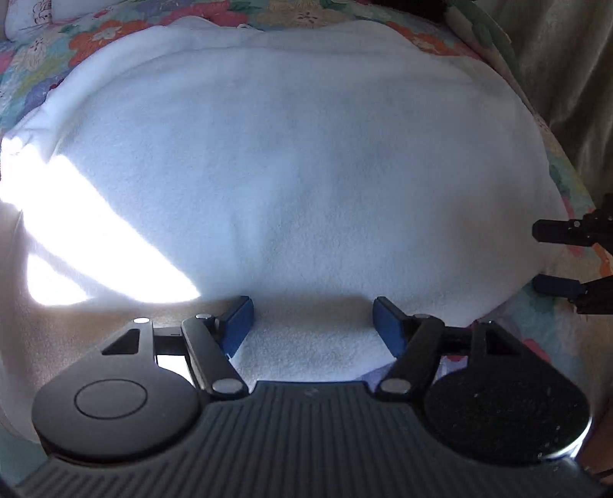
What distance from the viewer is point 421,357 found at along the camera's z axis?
2.89 inches

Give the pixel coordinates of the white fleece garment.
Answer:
(307, 172)

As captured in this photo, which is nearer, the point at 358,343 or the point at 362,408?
the point at 362,408

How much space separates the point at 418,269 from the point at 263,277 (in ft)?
0.278

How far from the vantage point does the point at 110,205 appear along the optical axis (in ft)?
0.435

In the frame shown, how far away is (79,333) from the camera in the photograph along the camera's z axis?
0.339 feet

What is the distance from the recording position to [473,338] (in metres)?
0.080

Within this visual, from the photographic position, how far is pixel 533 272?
0.578 ft

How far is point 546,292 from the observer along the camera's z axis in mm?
166

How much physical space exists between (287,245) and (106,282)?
9.7cm

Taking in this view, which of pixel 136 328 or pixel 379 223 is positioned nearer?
pixel 136 328

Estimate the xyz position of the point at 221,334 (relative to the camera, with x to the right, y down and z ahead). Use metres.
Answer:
(-0.032, 0.034, 0.097)

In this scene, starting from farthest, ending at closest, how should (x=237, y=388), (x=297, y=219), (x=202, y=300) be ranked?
(x=297, y=219) > (x=202, y=300) > (x=237, y=388)

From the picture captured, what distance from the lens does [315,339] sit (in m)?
0.129

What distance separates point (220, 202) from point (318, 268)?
61 millimetres

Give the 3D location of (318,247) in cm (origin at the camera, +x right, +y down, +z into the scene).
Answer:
(0.5, 0.4, 14.6)

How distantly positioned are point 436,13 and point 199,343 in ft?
2.511

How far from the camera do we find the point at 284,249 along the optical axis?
0.143 metres
